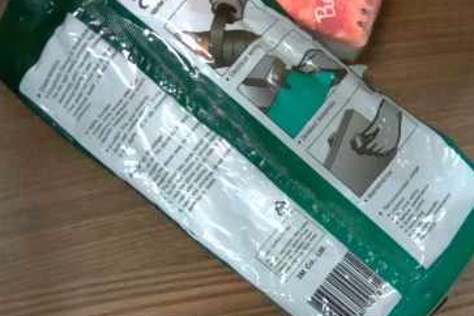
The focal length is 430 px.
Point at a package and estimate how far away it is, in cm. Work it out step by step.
Pixel: (336, 200)
Opposite edges: (168, 214), (312, 40)
Size in pixels = sqrt((312 - 168)^2 + (214 - 40)^2) = 226 px
True size: about 12.0 cm
Depth = focal length * true size / size in pixels = 430 * 12.0 / 226 = 22.8 cm
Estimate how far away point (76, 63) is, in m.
0.218
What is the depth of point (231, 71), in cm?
21.4
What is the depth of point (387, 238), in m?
0.231
